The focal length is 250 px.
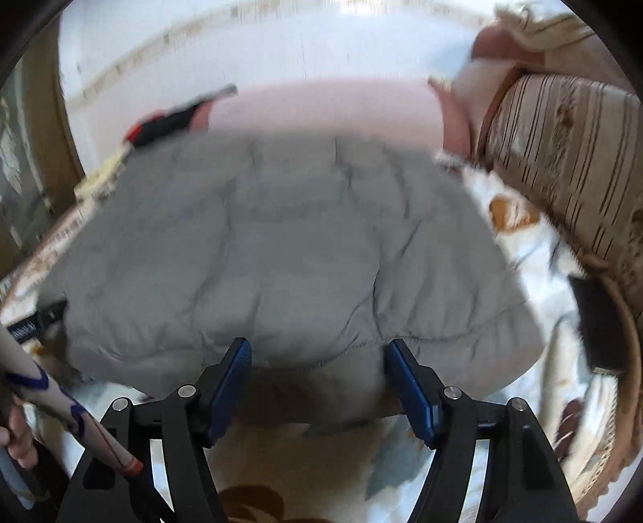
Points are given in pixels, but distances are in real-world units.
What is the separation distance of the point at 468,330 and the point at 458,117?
665 millimetres

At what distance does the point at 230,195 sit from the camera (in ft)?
0.553

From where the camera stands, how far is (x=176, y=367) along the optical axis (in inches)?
4.38

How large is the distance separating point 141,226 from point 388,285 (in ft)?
0.602

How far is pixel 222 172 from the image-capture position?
193mm

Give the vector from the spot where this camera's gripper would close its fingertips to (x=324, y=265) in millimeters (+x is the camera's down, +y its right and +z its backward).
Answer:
(-43, 3, -5)

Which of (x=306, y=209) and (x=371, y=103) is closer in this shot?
(x=306, y=209)

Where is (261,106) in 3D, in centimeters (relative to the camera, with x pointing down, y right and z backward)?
(-44.4, -14.6, -51.3)

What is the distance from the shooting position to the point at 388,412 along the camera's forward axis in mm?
114

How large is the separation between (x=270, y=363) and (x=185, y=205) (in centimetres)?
13.5

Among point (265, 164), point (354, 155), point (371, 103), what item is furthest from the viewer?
point (371, 103)

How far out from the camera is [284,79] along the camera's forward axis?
653 millimetres

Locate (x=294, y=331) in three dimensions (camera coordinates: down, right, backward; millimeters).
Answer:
(26, -11, -116)

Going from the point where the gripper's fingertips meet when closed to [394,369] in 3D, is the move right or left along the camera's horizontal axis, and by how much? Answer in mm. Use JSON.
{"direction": "right", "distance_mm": 32}

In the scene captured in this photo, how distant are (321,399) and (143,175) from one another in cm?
29.4

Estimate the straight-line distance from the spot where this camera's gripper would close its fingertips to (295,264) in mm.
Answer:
46

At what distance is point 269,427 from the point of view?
0.143 m

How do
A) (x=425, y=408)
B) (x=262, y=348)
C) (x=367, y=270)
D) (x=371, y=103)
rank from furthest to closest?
(x=371, y=103)
(x=367, y=270)
(x=262, y=348)
(x=425, y=408)

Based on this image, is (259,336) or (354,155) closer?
(259,336)

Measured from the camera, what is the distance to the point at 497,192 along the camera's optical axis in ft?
1.225

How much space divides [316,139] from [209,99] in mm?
666

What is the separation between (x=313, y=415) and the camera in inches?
4.51

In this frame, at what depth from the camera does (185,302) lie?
0.122m

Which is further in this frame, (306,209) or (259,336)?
(306,209)

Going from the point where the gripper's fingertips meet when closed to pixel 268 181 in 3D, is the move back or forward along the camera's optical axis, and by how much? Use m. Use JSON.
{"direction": "forward", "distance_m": 0.051}

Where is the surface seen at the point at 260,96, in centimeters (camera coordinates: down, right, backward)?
(-48.5, -15.4, -51.8)

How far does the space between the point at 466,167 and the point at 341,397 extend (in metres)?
0.577
